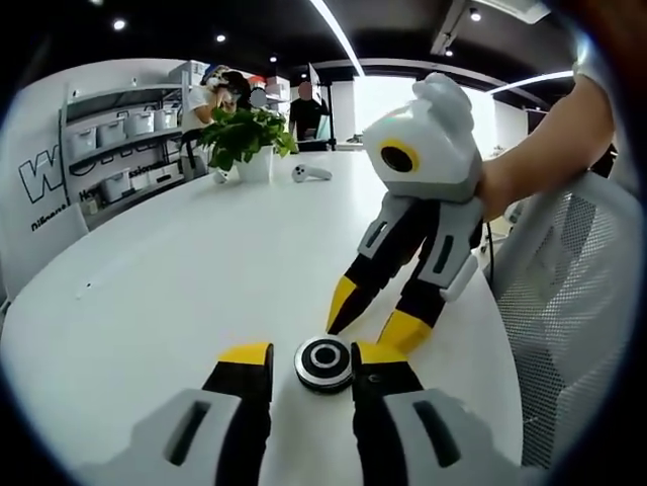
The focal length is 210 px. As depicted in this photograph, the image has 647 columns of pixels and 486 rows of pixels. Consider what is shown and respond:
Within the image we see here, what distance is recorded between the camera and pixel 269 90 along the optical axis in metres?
3.297

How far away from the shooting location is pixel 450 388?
4.15 inches

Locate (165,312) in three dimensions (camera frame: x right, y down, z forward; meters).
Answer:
(-0.167, 0.071, 0.181)

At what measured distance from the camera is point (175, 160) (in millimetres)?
2139

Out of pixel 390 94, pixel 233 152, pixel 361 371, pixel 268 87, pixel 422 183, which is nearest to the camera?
pixel 361 371

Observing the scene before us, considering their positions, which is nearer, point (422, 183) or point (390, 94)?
point (422, 183)

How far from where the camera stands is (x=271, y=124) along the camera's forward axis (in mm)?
626

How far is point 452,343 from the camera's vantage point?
0.139m

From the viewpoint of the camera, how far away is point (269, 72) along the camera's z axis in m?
3.378

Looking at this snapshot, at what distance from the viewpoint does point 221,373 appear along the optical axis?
7.3 centimetres

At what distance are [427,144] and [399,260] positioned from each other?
3.87 inches

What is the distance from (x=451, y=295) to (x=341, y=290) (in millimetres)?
85

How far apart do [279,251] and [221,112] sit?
655 millimetres

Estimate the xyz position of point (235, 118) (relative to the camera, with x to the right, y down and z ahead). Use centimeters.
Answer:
(-28.7, -43.8, 59.3)

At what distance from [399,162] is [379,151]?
1.5cm

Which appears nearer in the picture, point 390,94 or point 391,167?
point 391,167

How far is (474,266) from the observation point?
104 millimetres
